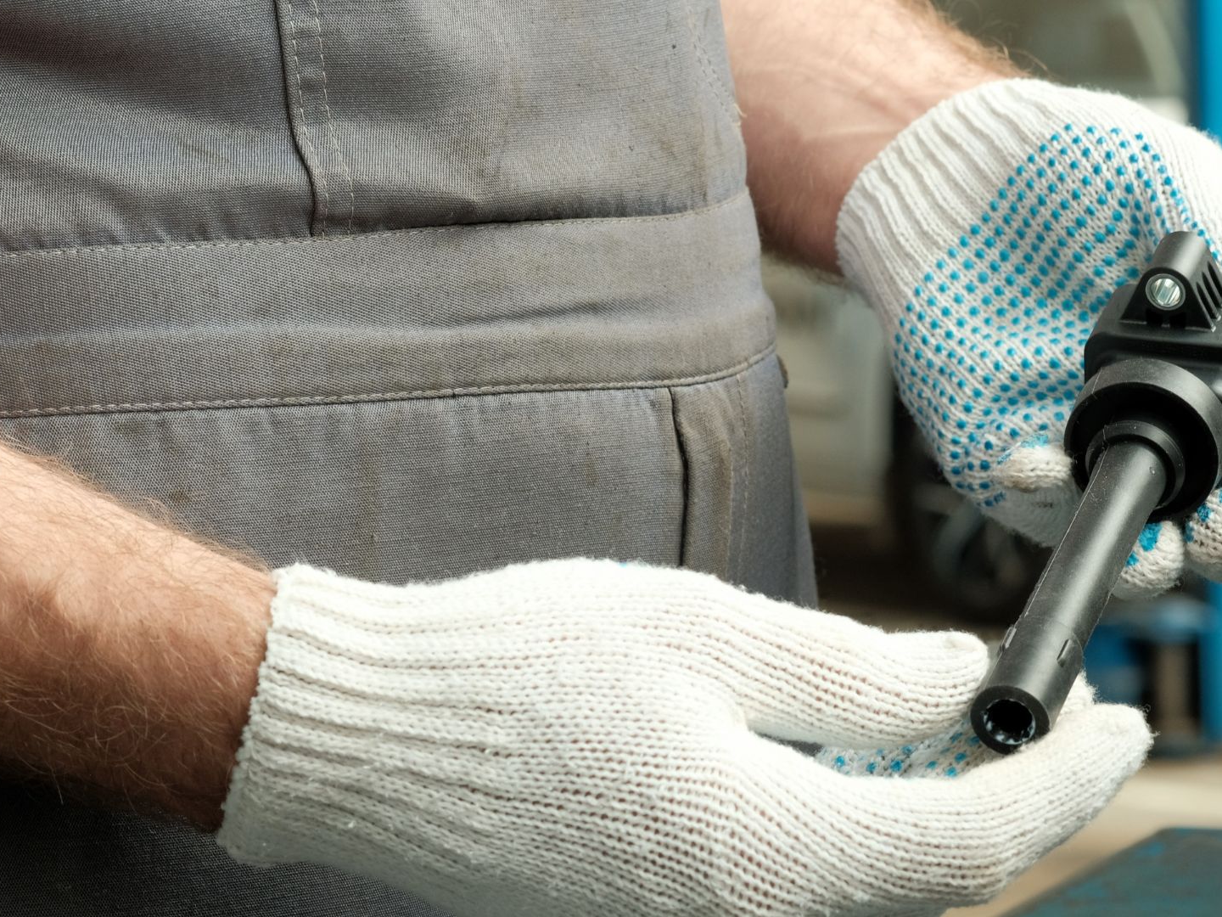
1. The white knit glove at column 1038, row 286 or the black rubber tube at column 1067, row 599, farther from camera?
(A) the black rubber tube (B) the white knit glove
B
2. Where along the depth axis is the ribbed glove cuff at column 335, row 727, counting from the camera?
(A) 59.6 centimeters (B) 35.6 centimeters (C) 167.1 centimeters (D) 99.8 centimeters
A
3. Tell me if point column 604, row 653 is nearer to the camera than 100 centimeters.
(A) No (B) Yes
B
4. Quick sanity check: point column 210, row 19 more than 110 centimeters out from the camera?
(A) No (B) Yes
A
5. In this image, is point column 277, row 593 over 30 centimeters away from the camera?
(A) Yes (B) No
A
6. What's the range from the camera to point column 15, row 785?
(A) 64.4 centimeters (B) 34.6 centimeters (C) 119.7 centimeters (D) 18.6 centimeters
A
